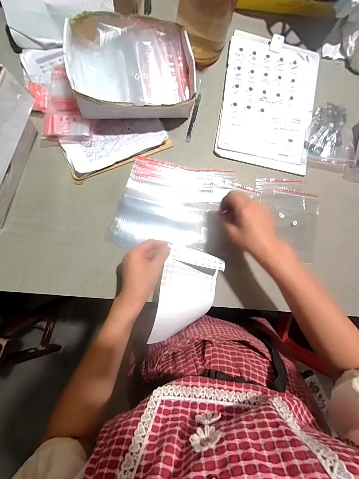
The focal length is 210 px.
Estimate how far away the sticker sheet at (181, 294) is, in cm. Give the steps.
Edge pixels: (186, 246), (154, 343)
Real size ≈ 20.5 cm
Apparent size = √((186 − 154)² + (343 − 246)²) = 102 px
Distance from the camera = focal length × real size ÷ apparent size = 210 × 20.5 ÷ 102 = 42.2 cm
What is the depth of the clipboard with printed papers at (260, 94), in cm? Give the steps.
Edge pixels: (278, 34), (259, 166)
Real size ≈ 32.0 cm
Apparent size = √((278 − 259)² + (166 − 34)²) = 133 px
Distance from the camera = focal length × real size ÷ apparent size = 210 × 32.0 ÷ 133 = 50.5 cm
